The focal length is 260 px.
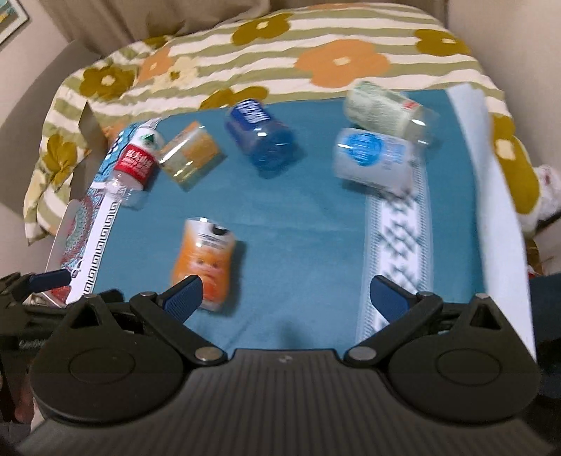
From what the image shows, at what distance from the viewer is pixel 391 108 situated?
25.9 cm

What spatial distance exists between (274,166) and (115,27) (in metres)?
1.641

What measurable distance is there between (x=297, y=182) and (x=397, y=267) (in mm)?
152

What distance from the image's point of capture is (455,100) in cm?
30.8

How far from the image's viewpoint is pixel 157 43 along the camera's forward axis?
116.9 centimetres

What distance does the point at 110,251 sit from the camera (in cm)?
34.4

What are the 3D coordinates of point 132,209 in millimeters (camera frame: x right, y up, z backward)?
(-244, 10, -368)

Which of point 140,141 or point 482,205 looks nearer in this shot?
point 482,205

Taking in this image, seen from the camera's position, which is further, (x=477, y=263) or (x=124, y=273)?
(x=124, y=273)

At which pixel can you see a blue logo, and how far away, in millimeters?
(373,159), 239 millimeters

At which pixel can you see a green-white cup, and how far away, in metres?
[385,108], 0.264 metres

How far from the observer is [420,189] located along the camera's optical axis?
0.269m

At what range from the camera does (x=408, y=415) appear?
34 mm

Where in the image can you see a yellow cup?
[191,156]

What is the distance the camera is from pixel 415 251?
0.243m

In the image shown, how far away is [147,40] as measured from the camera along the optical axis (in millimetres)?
1150

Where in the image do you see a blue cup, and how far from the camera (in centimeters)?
[259,135], 28.4 centimeters

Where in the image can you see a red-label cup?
[135, 164]

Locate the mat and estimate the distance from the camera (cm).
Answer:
(298, 228), 28.7 cm

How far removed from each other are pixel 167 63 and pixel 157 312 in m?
1.279

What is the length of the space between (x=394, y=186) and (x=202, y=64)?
3.214 ft

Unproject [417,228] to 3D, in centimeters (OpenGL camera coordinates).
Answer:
(14.1, -1.4, -25.2)

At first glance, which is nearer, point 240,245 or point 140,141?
point 240,245
